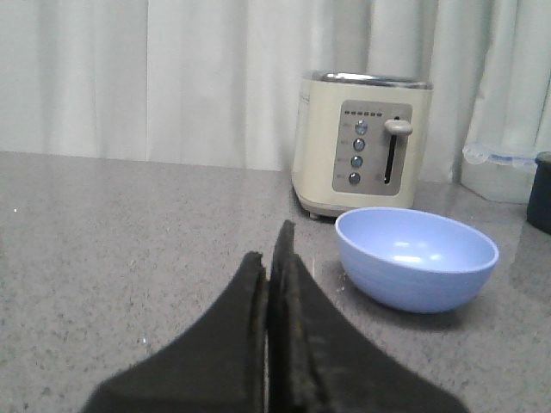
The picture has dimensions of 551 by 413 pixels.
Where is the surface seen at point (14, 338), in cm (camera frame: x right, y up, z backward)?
(-17.5, -10.1, -28.5)

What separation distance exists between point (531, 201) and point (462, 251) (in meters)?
0.277

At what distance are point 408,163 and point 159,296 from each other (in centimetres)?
32.7

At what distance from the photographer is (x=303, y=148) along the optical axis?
54.2 cm

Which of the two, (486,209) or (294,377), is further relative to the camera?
(486,209)

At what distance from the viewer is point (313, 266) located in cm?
42.1

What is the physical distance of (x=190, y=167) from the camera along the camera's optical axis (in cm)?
76.8

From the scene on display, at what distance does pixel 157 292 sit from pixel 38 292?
9.3 cm

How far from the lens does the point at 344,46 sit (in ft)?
2.446

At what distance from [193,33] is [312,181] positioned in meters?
0.360

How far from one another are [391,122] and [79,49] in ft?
1.764

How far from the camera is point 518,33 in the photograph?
738 millimetres

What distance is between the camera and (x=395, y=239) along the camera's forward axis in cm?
42.3

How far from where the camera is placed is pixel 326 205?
52.4 cm

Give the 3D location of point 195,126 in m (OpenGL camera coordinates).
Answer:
(-0.143, 0.109, -0.753)

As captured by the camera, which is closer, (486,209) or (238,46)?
(486,209)

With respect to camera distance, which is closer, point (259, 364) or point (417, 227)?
point (259, 364)

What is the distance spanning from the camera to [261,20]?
708mm

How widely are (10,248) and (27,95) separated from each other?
1.391 ft

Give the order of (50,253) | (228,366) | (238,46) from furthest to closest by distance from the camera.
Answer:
1. (238,46)
2. (50,253)
3. (228,366)

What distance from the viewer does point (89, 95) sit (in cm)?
73.4

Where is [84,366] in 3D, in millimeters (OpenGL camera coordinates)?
(-119, -111, -265)

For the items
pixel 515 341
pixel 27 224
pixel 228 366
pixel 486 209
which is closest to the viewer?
pixel 228 366
